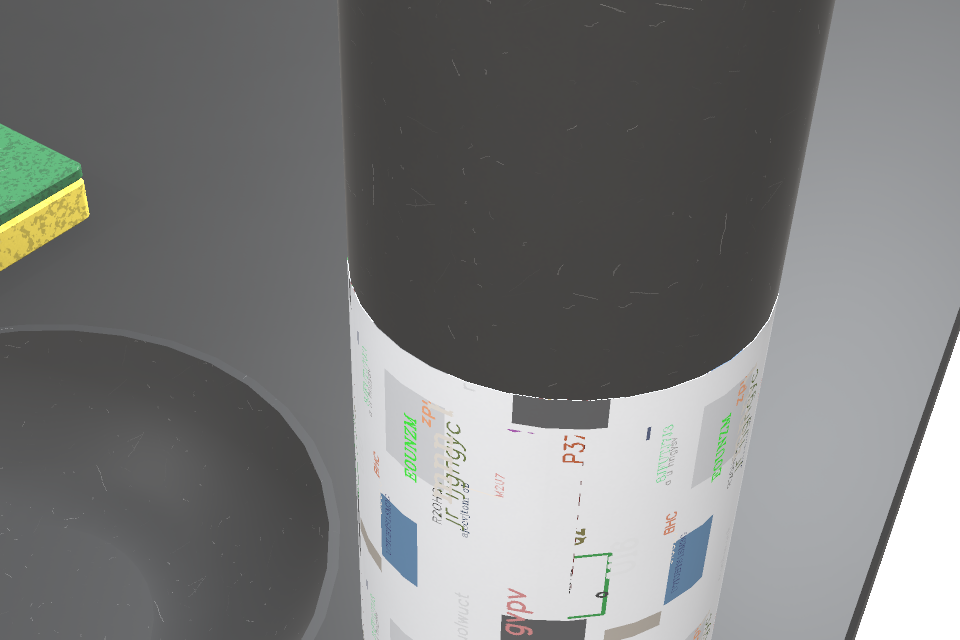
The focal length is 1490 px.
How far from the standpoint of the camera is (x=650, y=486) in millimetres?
290

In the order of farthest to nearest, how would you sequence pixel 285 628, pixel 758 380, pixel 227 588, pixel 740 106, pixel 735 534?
pixel 735 534 > pixel 227 588 > pixel 285 628 > pixel 758 380 > pixel 740 106

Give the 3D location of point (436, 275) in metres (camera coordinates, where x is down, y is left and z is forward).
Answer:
(-0.008, 0.008, 0.263)

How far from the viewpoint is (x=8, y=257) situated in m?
0.544

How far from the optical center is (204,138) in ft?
2.027

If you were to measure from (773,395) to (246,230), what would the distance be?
0.684 ft

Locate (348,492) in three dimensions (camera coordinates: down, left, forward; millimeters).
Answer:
(54, 41, 465)

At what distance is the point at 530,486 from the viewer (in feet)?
0.939

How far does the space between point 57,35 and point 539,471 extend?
1.558 feet

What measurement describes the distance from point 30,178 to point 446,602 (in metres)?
0.302

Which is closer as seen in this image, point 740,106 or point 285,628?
point 740,106

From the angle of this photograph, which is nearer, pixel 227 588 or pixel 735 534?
pixel 227 588

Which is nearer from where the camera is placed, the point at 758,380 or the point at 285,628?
the point at 758,380

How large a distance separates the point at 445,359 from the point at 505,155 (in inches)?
1.93

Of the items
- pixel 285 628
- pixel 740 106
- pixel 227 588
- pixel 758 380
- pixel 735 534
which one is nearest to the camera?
pixel 740 106

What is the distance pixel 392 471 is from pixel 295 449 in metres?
0.128

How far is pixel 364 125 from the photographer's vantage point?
0.260 metres

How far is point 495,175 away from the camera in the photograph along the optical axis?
24.3 centimetres

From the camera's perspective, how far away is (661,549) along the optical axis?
1.001 ft

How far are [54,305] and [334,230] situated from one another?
10.8cm

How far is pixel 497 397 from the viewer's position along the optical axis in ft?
0.898

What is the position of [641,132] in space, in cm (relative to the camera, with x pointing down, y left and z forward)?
(-3.0, -2.6, 23.5)

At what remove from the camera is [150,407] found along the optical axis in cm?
46.0
